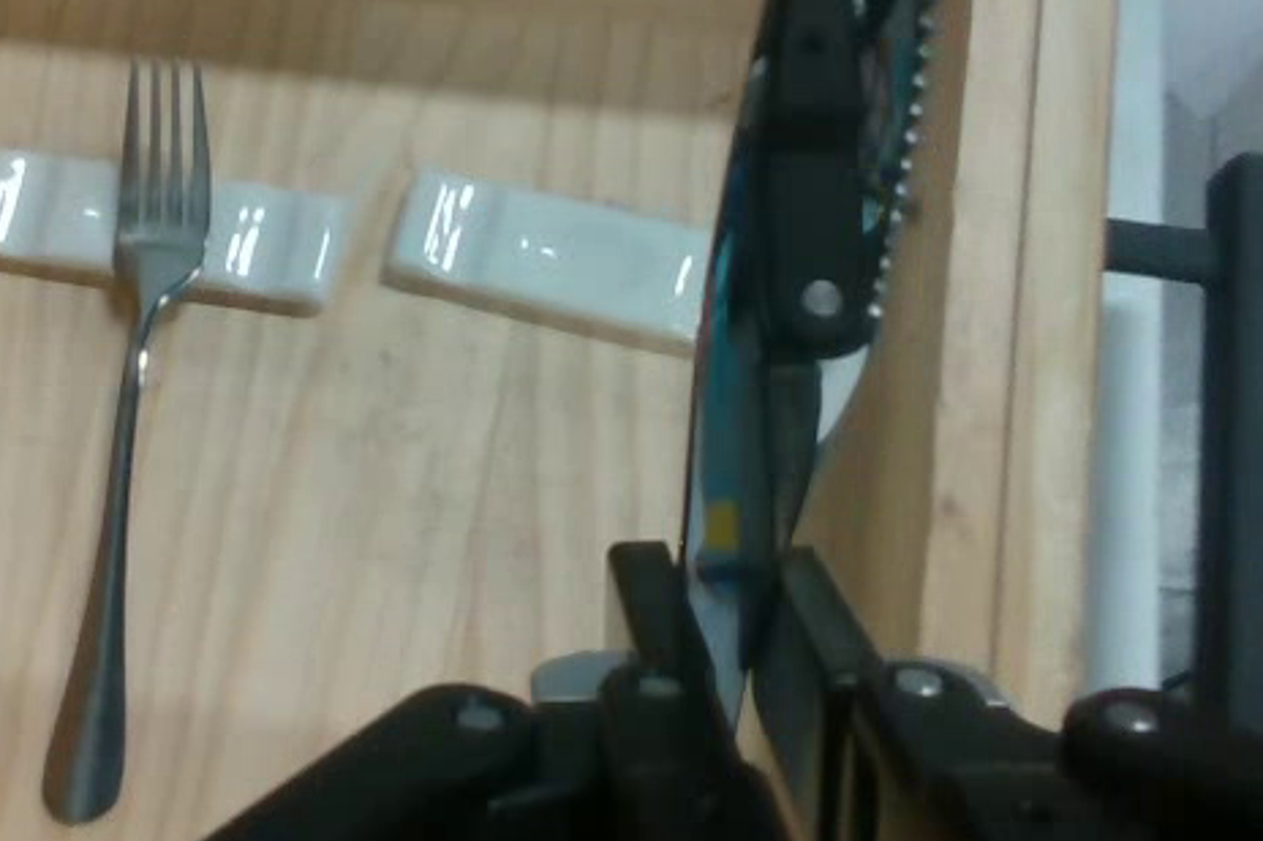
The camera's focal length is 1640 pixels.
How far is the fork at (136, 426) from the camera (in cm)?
47.2
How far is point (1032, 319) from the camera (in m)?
0.387
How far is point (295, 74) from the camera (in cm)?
49.9
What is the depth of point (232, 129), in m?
0.495
